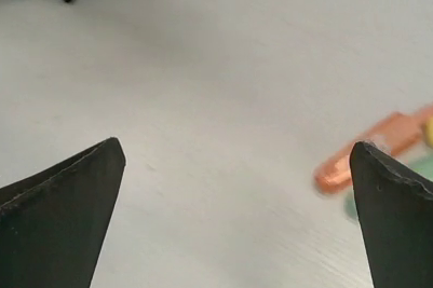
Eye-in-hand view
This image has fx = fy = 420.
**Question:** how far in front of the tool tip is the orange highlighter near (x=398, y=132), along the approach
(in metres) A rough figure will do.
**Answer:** 0.10 m

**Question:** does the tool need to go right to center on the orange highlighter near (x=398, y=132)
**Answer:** yes

